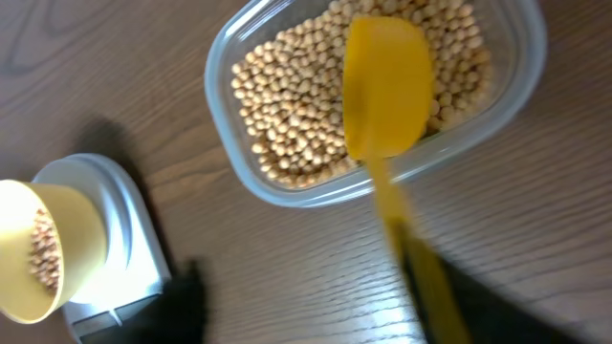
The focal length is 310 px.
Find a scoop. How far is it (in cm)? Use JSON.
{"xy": [387, 96], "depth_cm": 13.2}
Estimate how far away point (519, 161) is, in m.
0.192
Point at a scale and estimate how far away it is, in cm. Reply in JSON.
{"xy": [124, 288], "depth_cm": 29.5}
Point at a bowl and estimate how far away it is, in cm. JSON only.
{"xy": [29, 302], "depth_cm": 27.1}
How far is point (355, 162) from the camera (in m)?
0.171
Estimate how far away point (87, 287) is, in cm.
28.0
